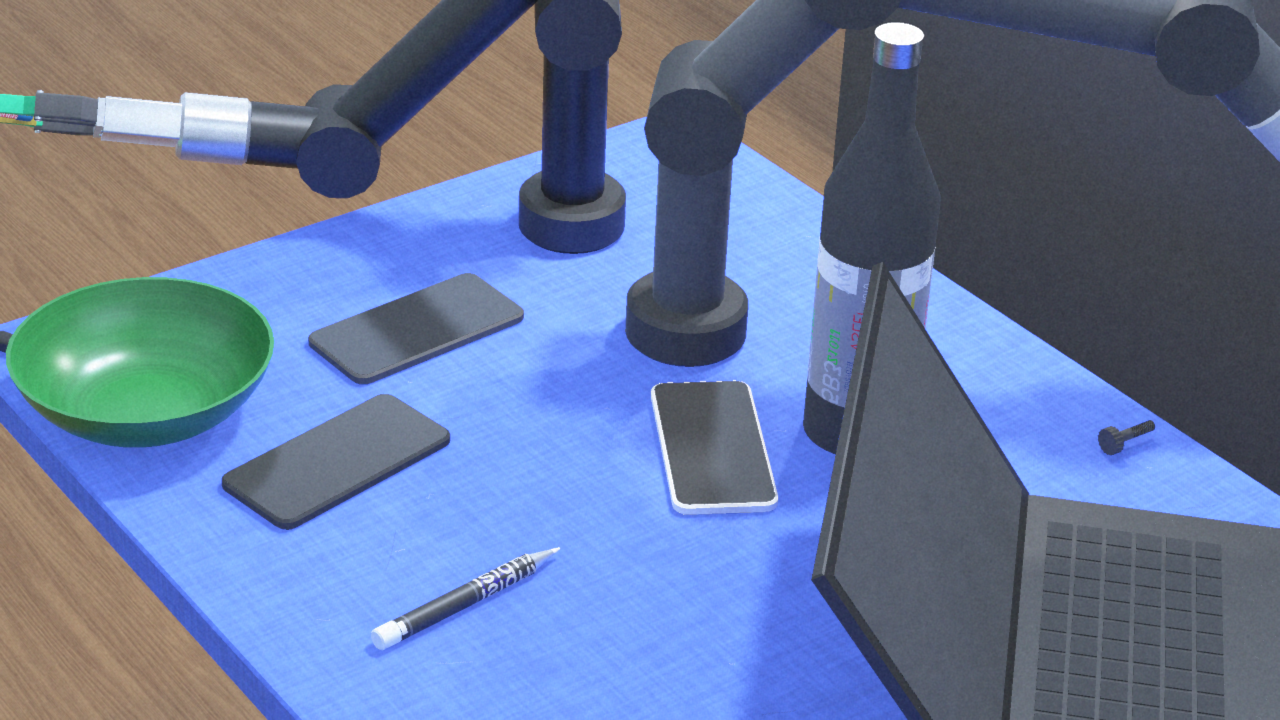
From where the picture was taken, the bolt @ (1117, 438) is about 6 feet away.
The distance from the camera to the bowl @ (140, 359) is 6 feet.
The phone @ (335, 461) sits 6 feet from the camera.
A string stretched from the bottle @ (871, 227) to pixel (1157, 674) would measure 1 foot.
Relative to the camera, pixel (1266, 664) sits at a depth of 5 feet.
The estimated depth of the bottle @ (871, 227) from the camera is 5 feet.
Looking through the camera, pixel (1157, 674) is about 5 feet away.
